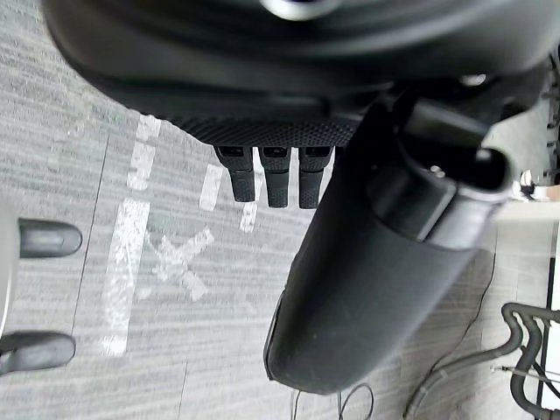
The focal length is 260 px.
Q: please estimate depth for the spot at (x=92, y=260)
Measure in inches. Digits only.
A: 20.1
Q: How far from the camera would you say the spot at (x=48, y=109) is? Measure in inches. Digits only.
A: 17.4
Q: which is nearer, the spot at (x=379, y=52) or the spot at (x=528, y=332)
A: spot at (x=379, y=52)
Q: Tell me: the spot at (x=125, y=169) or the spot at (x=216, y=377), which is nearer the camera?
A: spot at (x=125, y=169)
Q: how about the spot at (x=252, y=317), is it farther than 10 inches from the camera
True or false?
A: true
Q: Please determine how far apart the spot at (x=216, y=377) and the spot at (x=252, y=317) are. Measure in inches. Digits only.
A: 6.5
